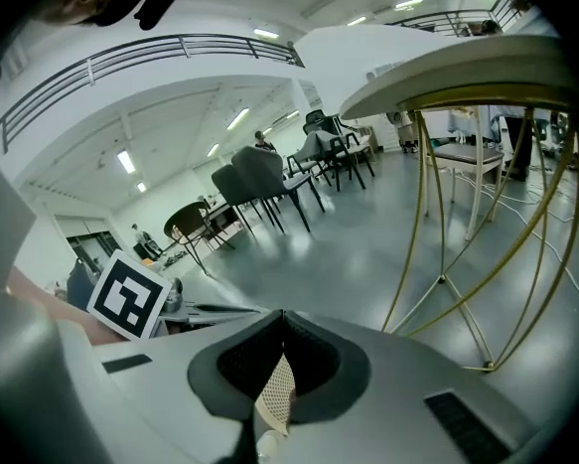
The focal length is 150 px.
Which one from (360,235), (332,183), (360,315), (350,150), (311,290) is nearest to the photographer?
(360,315)

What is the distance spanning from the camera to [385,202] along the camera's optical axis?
126.5cm

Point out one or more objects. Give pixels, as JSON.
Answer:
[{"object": "railed balcony", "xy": [162, 60]}]

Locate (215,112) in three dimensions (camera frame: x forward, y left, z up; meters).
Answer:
(3.165, 1.955, 3.227)

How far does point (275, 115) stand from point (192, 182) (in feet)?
14.153

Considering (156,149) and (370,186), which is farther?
(156,149)

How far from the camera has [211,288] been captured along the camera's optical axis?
1.286 meters

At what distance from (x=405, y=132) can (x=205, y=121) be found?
4859 mm

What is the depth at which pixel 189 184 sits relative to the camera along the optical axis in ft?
17.246

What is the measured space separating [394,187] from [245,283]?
178.1cm

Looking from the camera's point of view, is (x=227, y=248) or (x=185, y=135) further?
(x=185, y=135)

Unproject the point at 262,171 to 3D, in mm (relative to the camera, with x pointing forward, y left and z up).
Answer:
(1055, 195, 448)

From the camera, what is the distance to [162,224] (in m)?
4.804

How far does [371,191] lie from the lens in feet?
5.144

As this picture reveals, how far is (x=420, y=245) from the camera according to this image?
0.725 metres

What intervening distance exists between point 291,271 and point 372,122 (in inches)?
166.23

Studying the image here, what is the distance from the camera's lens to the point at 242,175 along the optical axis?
1.199 meters

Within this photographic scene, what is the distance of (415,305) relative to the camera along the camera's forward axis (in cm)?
49.4
